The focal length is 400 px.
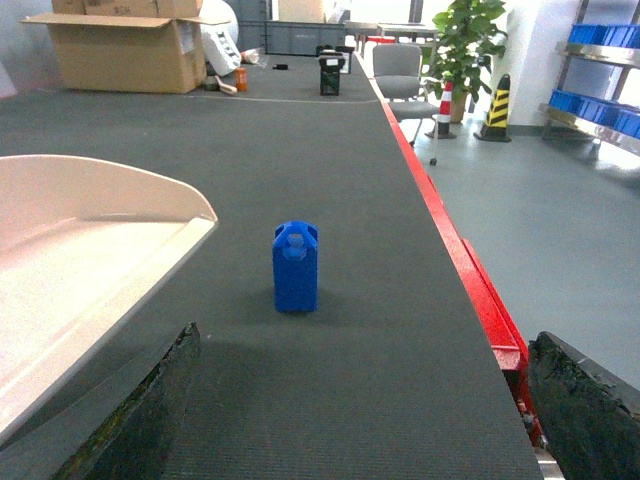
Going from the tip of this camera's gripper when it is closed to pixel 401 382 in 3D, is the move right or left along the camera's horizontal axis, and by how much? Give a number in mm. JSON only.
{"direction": "right", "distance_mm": 56}

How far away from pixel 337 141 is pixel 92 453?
1002 millimetres

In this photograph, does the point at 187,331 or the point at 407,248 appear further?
the point at 407,248

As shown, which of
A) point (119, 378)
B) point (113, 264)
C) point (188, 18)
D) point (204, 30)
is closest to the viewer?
point (119, 378)

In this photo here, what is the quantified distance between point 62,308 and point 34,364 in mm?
60

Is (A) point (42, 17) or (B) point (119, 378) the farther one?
(A) point (42, 17)

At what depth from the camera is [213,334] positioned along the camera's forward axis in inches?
15.74

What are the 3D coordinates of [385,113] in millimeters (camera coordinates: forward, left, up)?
(1297, -181, 427)

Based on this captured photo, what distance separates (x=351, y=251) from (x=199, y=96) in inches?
45.78

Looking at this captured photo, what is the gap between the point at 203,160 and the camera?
34.45 inches

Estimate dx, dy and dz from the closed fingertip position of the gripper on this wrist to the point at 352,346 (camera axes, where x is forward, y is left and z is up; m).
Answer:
(0.293, -0.014, -0.077)

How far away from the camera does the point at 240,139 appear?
101.0 centimetres

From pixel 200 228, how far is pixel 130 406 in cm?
27.9

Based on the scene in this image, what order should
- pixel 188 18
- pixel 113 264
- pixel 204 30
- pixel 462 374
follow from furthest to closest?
pixel 204 30, pixel 188 18, pixel 462 374, pixel 113 264

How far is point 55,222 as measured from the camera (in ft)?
1.116

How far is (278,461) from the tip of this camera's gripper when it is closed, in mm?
241

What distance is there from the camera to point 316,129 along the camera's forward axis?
3.612ft

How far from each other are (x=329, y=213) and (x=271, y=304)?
0.859 feet

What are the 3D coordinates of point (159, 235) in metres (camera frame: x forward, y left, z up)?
(0.336, 0.143, 0.008)

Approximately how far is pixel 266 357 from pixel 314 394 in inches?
2.40

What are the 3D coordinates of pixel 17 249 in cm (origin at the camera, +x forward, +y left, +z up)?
(31.1, 24.5, -0.4)

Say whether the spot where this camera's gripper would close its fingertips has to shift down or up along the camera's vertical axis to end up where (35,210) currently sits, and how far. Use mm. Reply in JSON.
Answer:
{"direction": "up", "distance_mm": 51}

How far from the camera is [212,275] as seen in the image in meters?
0.487

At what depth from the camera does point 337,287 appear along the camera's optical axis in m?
0.477

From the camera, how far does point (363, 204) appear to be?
701 mm

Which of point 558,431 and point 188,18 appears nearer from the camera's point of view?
point 558,431

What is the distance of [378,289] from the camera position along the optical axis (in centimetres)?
47.7
